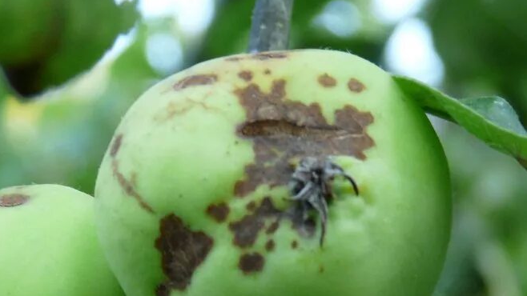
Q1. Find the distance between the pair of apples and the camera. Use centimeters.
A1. 28.2

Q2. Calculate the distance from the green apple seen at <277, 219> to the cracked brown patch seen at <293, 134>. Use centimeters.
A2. 1.5

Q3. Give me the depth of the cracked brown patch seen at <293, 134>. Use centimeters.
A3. 27.1

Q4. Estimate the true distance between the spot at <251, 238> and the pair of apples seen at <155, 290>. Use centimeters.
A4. 2.2

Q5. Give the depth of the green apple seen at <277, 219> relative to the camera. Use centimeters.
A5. 26.6

